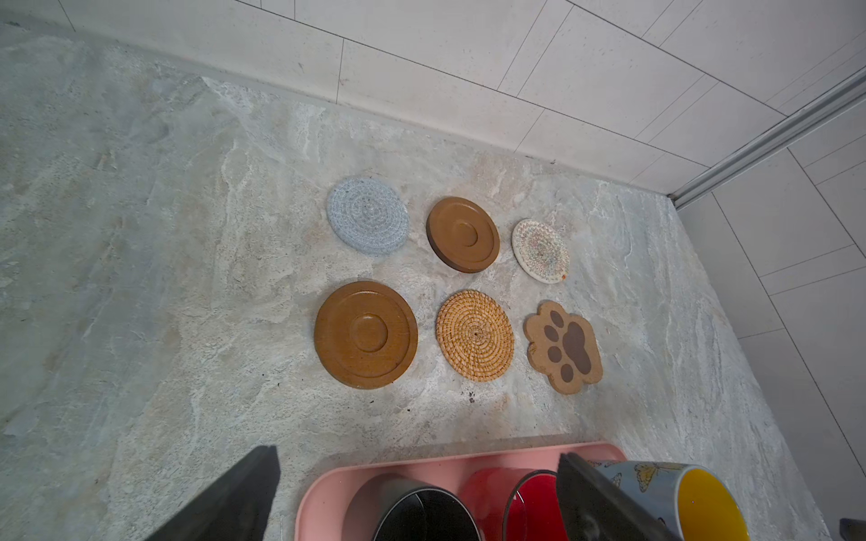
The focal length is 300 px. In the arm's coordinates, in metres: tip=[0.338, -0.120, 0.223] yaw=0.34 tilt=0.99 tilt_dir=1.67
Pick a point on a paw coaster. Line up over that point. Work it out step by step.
Paw coaster: pixel (564, 355)
Where the gripper would land: (332, 459)
Offset right in the picture: about 0.287 m
Offset up in the picture: about 0.113 m
Picture right, in the arm's axes = (cos(yaw), sin(yaw)) = (cos(0.34), sin(0.34)) = (0.943, 0.333)
Picture up, in the arm's axes = (-sin(yaw), cos(yaw)) = (-0.333, 0.943)
Move = offset right * picture right + offset up * picture up = 0.287 * (0.943, 0.333) + 0.113 * (-0.333, 0.943) = (0.233, 0.202) m
Target = tip + move = (0.338, -0.120) + (0.233, 0.202) = (0.571, 0.082) m
Length of the move = sqrt(0.233^2 + 0.202^2) = 0.308 m
Lined up to begin with (within 0.02 m)? 0.308 >= 0.02, so no
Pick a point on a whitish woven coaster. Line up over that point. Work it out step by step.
Whitish woven coaster: pixel (368, 217)
Where the gripper would land: (332, 459)
Offset right in the picture: about 0.010 m
Offset up in the picture: about 0.252 m
Picture right, in the arm's axes = (cos(yaw), sin(yaw)) = (cos(0.34), sin(0.34)) = (0.943, 0.333)
Picture up, in the arm's axes = (-sin(yaw), cos(yaw)) = (-0.333, 0.943)
Move = offset right * picture right + offset up * picture up = 0.010 * (0.943, 0.333) + 0.252 * (-0.333, 0.943) = (-0.074, 0.241) m
Target = tip + move = (0.338, -0.120) + (-0.074, 0.241) = (0.264, 0.121) m
Length of the move = sqrt((-0.074)^2 + 0.241^2) = 0.252 m
Lined up to begin with (within 0.02 m)? 0.252 >= 0.02, so no
